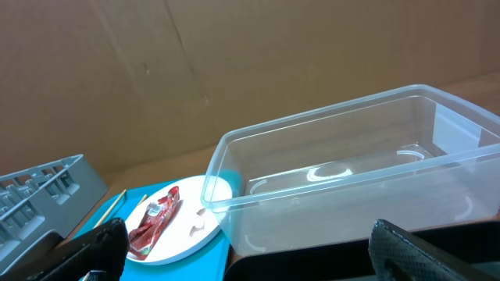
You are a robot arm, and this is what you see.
From the camera's view, which way, right or left, would the gripper need to slide to meet the red wrapper?

Left

Splitting the image down the middle and listing items per half, on which half's list, right or left, does the red wrapper appear?

Left

